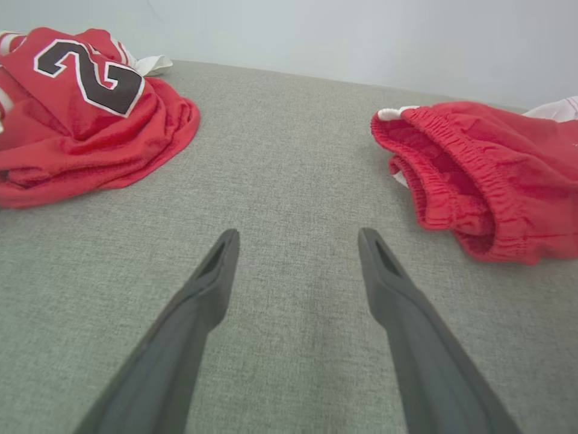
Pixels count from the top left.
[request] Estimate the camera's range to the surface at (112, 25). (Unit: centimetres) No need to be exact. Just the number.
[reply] 51
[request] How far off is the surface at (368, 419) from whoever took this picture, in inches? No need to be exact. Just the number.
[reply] 5
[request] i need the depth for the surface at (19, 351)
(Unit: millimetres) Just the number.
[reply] 138
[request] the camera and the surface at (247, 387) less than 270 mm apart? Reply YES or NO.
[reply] YES
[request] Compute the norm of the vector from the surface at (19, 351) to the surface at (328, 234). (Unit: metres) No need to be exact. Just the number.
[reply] 0.18
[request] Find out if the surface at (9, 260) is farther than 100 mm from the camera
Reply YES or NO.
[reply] YES
